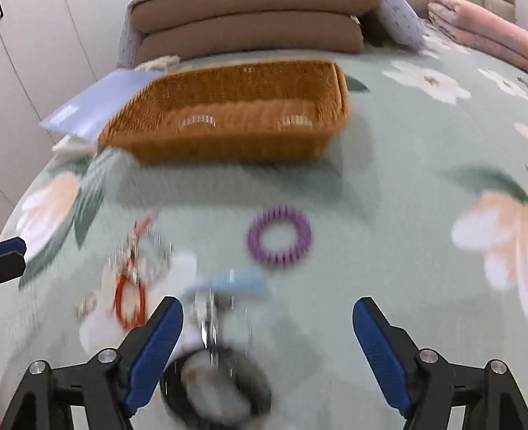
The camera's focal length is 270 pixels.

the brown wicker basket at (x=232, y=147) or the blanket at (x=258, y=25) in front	The brown wicker basket.
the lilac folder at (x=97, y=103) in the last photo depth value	42 cm.
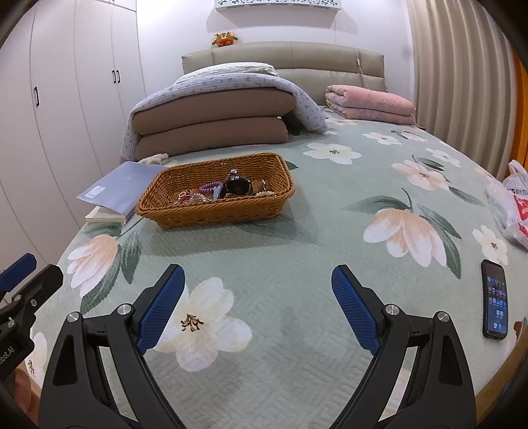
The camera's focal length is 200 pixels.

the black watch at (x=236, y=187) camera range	39 cm.
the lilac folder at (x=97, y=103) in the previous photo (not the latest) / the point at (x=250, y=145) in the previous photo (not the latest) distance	38 cm.
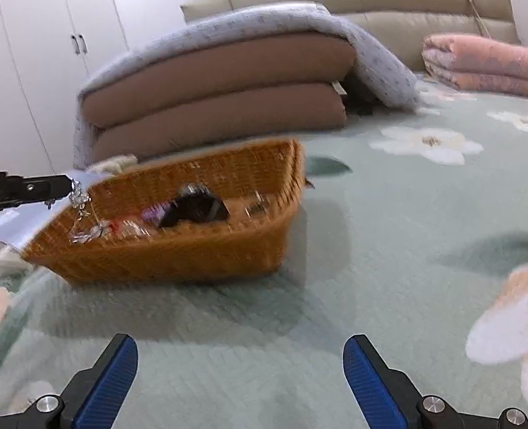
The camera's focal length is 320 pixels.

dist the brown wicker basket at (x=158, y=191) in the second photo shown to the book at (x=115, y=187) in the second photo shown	17 cm.
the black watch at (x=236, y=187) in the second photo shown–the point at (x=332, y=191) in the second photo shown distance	21 cm.
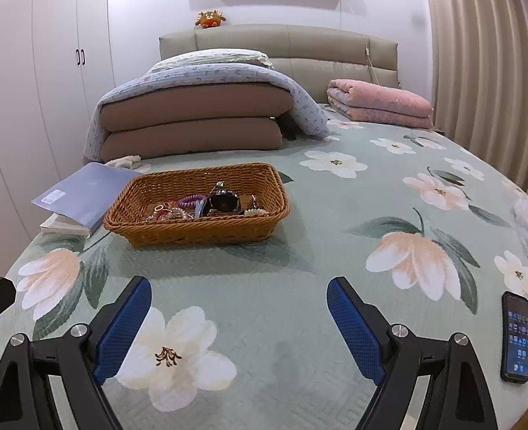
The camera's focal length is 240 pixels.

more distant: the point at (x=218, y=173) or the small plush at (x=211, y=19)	The small plush at (x=211, y=19).
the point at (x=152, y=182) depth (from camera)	47 cm.
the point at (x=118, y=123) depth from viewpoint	66 cm.
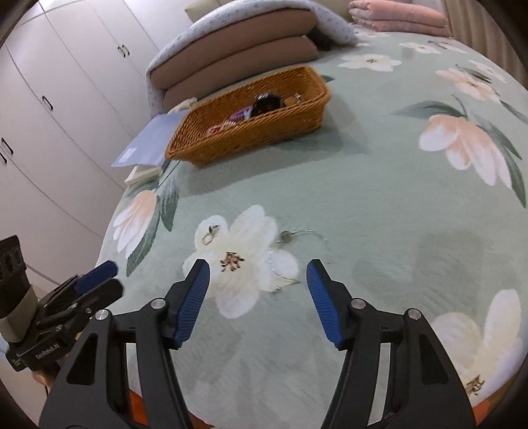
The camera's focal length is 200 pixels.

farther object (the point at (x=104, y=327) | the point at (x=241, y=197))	The point at (x=241, y=197).
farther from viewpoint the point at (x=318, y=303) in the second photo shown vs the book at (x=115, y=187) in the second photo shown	The book at (x=115, y=187) in the second photo shown.
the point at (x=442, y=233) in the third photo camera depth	26 cm.
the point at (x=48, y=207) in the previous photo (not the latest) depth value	36 cm.
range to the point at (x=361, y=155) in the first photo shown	28 cm.
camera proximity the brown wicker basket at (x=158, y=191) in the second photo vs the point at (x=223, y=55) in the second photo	The brown wicker basket at (x=158, y=191) in the second photo.
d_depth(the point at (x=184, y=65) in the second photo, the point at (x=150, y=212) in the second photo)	110 cm.
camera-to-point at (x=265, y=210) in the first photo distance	25 cm.
